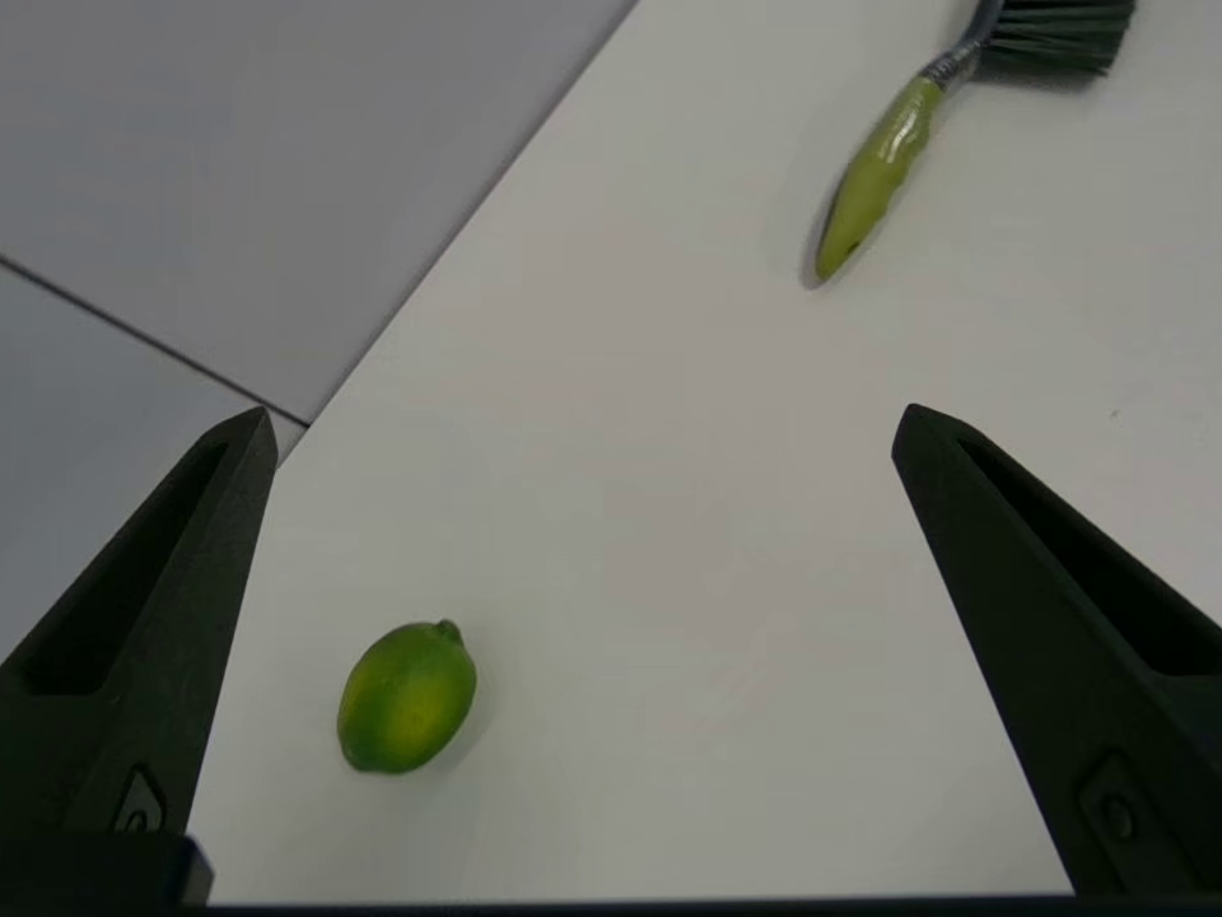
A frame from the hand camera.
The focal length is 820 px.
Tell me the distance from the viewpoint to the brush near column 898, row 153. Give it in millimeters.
Its depth is about 434 millimeters.
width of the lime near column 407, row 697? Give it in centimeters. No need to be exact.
Looks like 8 centimeters.
